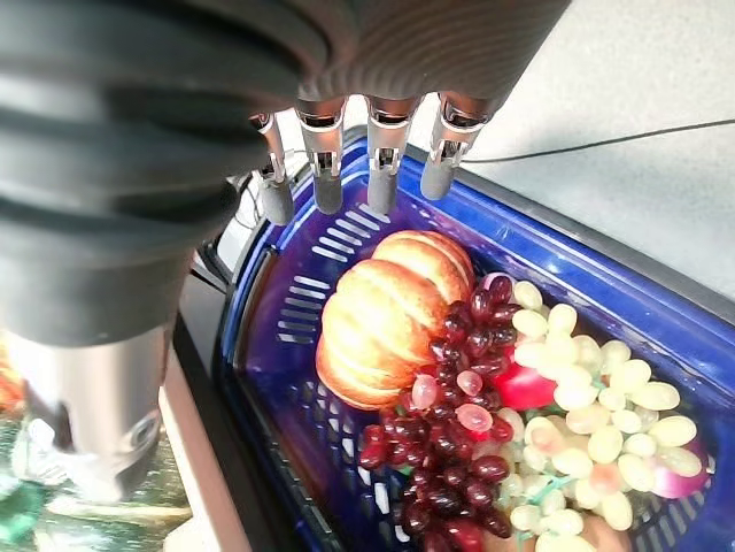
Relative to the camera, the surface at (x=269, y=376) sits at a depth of 0.421 m.
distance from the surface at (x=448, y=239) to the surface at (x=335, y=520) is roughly 0.287 m
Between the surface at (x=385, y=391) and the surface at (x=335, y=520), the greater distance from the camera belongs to the surface at (x=385, y=391).
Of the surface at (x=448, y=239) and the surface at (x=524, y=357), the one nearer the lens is the surface at (x=524, y=357).
